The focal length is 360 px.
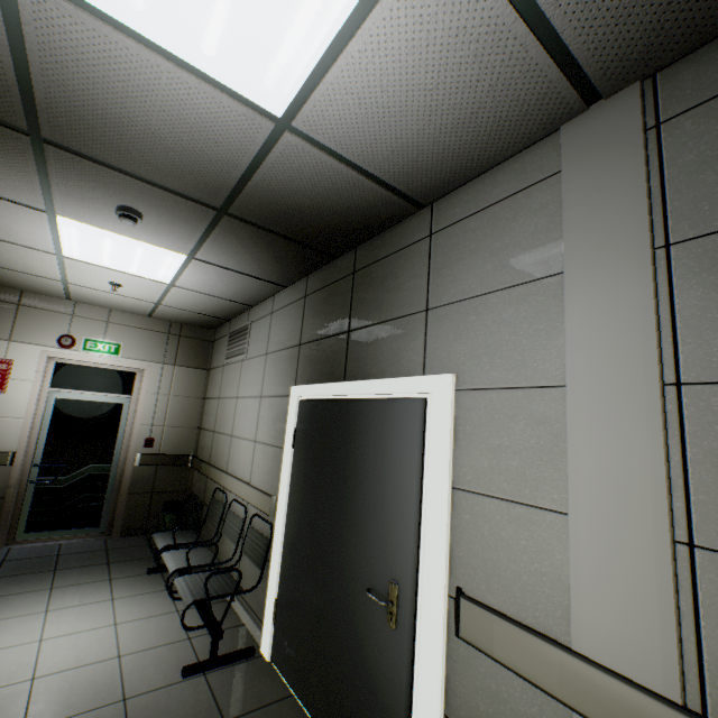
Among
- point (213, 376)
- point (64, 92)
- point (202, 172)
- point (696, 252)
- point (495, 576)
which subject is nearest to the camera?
point (696, 252)

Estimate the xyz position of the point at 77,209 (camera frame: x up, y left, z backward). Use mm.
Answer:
(1113, 2089, -2668)

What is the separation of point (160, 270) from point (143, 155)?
6.26 ft

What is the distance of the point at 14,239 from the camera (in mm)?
3277

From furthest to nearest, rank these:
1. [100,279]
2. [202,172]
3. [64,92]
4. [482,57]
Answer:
[100,279]
[202,172]
[64,92]
[482,57]

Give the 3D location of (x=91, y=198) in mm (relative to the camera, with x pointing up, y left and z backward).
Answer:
(1124, 1868, -2506)

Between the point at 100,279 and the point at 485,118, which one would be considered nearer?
the point at 485,118

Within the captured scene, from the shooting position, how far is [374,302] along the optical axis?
2.59 meters

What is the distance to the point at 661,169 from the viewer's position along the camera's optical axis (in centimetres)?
131

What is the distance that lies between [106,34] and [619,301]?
7.20 feet

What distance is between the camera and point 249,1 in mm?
1236

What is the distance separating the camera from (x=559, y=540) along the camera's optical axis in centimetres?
137

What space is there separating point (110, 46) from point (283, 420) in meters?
2.74

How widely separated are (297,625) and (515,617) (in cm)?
180

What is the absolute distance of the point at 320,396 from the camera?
2934mm

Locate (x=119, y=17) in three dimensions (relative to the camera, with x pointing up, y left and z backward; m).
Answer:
(1.26, 0.88, -1.32)

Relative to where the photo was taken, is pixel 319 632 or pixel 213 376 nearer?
pixel 319 632

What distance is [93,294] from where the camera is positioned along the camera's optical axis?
15.6ft

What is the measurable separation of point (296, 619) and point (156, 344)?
15.5ft

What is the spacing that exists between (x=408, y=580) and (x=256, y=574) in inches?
83.0

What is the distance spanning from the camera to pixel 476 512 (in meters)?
1.66

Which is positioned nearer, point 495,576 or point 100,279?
point 495,576

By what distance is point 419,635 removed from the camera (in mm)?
1747
